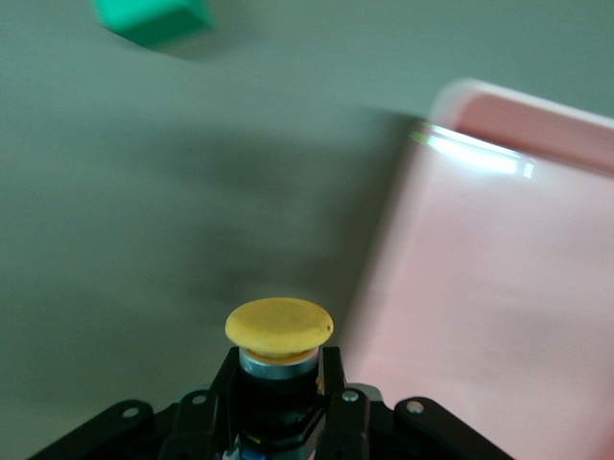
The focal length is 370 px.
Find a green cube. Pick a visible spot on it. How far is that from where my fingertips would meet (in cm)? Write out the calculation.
Where the fingertips would meet: pixel (284, 366), depth ≈ 16.4 cm
Green cube: pixel (150, 23), depth ≈ 23.7 cm
Ahead = object depth - fingertip depth = 23.7 - 16.4 = 7.3 cm
Right of the fingertips ≈ -9.2 cm
Down from the fingertips ≈ -19.4 cm
Straight-line distance = √(ahead² + right² + down²) = √(7.3² + (-9.2)² + (-19.4)²) = 22.7 cm
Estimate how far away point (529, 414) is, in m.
0.305
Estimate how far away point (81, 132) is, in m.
0.284
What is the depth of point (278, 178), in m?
0.278
